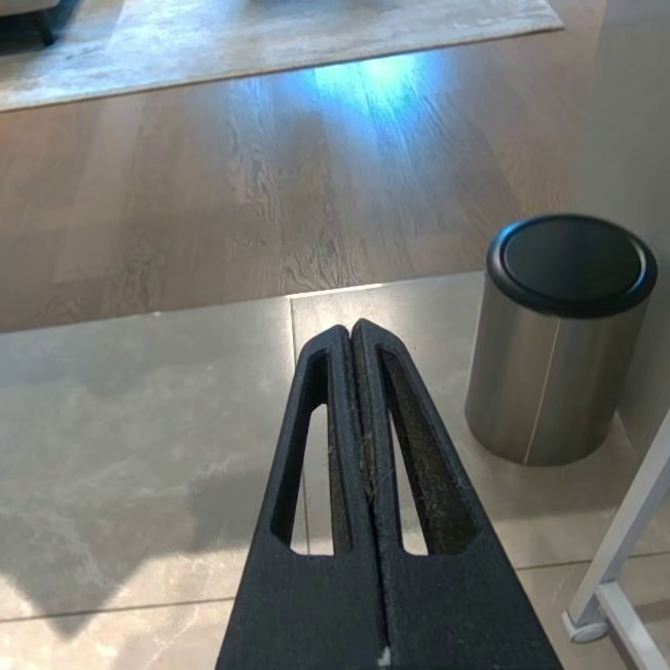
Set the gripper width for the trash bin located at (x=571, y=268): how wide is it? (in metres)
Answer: ~0.20 m
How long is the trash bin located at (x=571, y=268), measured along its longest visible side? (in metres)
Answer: ~0.36 m
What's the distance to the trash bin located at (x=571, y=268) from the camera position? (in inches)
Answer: ~33 in
